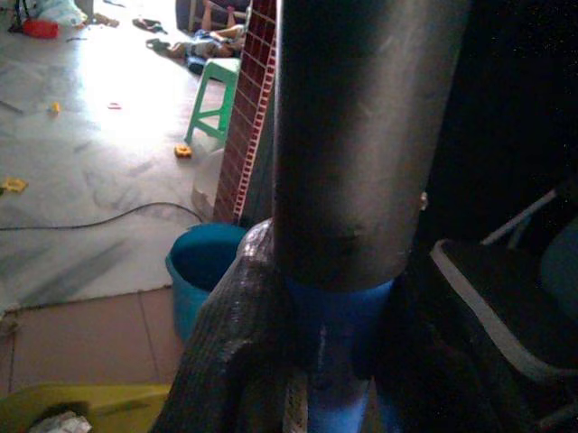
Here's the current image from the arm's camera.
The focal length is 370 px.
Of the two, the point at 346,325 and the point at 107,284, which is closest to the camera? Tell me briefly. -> The point at 346,325, it seems.
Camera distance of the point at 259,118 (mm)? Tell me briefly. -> Around 927 millimetres.
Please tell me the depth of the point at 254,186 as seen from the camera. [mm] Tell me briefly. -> Depth: 1020 millimetres.
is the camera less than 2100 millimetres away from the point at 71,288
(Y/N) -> Y.
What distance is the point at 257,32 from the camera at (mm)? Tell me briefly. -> Roughly 903 millimetres from the viewpoint.
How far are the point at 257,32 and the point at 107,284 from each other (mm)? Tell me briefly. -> Just about 794 millimetres.
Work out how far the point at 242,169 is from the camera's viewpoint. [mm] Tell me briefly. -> That's 1015 millimetres.
